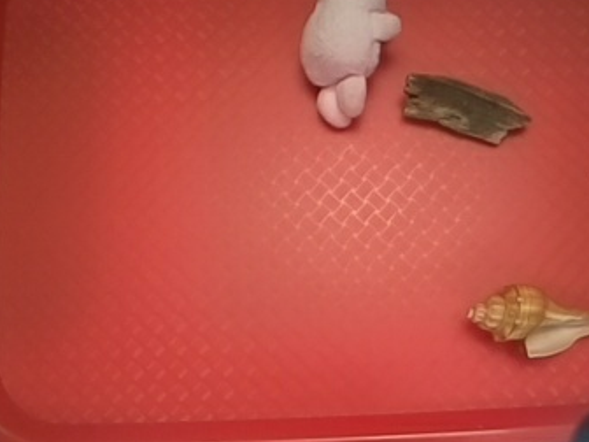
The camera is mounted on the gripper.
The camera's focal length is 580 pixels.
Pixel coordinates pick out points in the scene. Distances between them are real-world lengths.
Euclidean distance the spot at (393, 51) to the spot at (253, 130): 0.08 meters
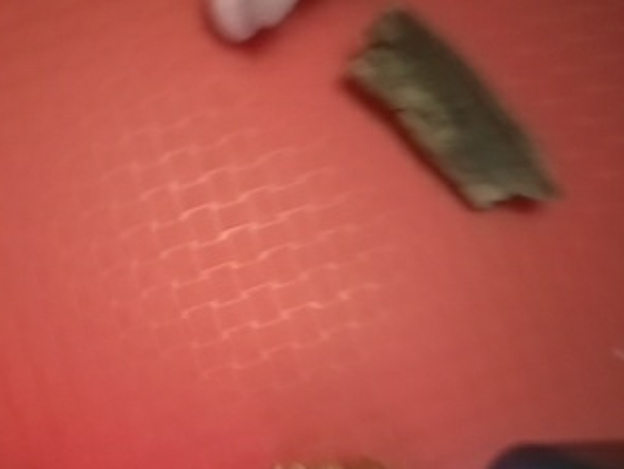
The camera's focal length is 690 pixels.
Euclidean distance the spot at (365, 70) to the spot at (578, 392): 0.10 meters
